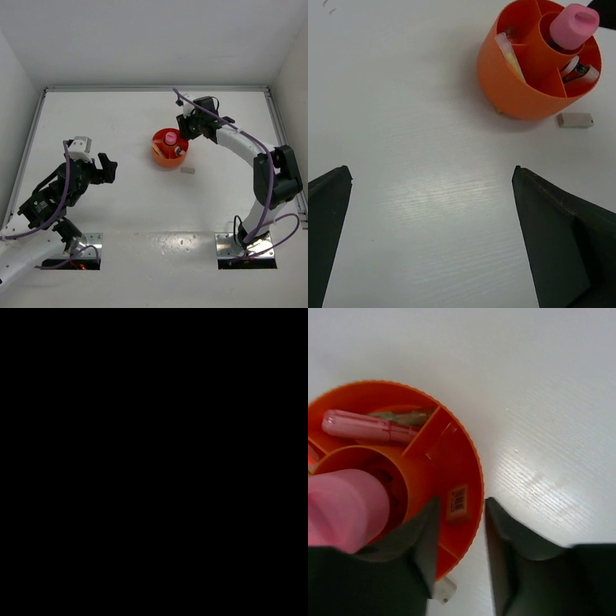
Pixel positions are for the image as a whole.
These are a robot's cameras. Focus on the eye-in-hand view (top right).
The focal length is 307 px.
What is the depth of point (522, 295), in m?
0.358
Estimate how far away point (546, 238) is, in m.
0.103
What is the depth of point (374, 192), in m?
0.356
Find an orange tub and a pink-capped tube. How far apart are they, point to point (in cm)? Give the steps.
Orange tub: at (512, 88), depth ≈ 36.5 cm
Pink-capped tube: at (573, 24), depth ≈ 31.8 cm
Gap in the image plane ≈ 8.0 cm
Depth gap = 36.5 - 31.8 = 4.7 cm
Distance = √(gap in the image plane² + depth gap²) = √(8.0² + 4.7²) = 9.3 cm
